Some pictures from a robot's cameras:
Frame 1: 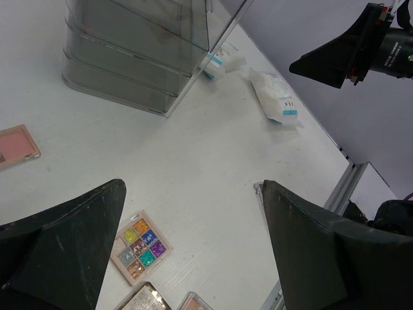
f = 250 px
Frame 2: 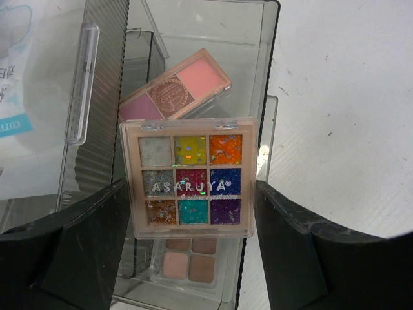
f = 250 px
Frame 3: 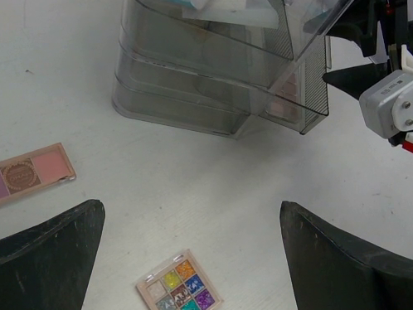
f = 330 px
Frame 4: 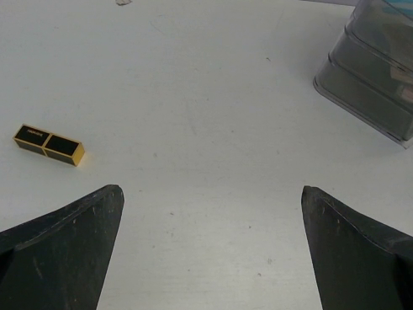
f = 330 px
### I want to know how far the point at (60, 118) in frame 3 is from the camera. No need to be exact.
0.40 m

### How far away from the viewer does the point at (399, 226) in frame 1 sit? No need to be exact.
0.43 m

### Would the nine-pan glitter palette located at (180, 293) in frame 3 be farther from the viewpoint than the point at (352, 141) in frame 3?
no

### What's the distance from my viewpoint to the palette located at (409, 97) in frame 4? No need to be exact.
0.43 m

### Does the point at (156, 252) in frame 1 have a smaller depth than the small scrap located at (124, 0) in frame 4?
yes

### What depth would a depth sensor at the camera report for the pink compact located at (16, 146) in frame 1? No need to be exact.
0.32 m

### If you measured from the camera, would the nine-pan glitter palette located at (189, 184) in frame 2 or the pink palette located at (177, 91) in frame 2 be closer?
the nine-pan glitter palette

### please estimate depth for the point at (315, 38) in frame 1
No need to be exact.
0.66 m

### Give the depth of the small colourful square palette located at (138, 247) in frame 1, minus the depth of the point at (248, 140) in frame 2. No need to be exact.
0.20 m

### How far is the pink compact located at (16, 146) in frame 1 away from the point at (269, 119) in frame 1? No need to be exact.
0.49 m

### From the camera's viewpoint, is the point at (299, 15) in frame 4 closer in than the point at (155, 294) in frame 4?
no

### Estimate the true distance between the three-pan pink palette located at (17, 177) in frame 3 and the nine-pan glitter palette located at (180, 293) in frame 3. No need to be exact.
0.22 m

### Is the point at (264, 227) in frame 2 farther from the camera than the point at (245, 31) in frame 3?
no

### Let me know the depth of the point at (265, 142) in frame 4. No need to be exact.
0.46 m

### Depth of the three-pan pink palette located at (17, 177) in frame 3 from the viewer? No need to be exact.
0.35 m

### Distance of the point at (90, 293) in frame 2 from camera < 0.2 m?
yes

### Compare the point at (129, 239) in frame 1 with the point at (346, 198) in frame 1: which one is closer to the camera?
the point at (129, 239) in frame 1

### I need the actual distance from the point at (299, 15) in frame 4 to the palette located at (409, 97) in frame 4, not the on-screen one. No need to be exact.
0.28 m

